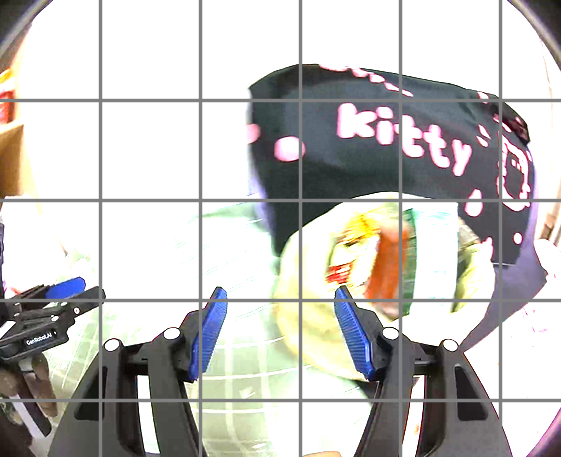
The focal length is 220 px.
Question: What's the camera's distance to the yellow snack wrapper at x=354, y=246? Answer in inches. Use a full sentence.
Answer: Looking through the camera, the yellow snack wrapper at x=354, y=246 is about 10.3 inches away.

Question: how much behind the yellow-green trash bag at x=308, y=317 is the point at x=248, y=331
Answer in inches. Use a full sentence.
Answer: The extra depth of the point at x=248, y=331 over the yellow-green trash bag at x=308, y=317 is 3.1 inches.

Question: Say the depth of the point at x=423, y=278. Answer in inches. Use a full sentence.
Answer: From the viewpoint of this photo, the point at x=423, y=278 is 7.3 inches away.

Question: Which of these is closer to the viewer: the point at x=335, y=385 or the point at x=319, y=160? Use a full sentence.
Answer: Between the point at x=335, y=385 and the point at x=319, y=160, the one that comes first in depth is the point at x=335, y=385.

